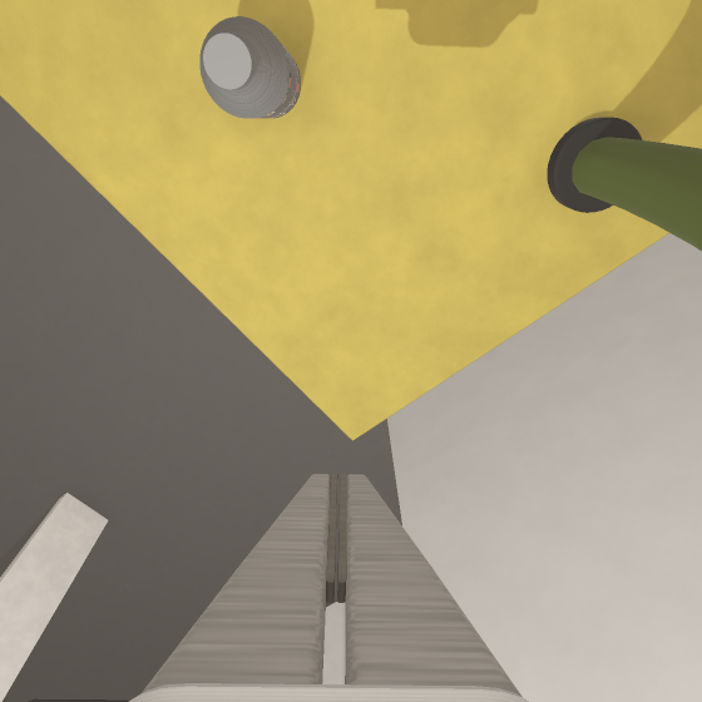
Prompt: Do you know how far the fingertips are from the bottle at (x=241, y=68)? Report lengths in cm. Digits only.
Response: 27.7

Prompt: Do you know how far the fingertips are from pixel (x=698, y=685)? Report lengths in cm. Digits only.
Response: 38.4

Prompt: Do you know how far the fingertips are from pixel (x=587, y=186)? Report lengths in cm. Digits only.
Response: 43.1

Prompt: Do you know how far the fingertips are from pixel (x=601, y=651)? Report lengths in cm. Digits only.
Response: 39.5

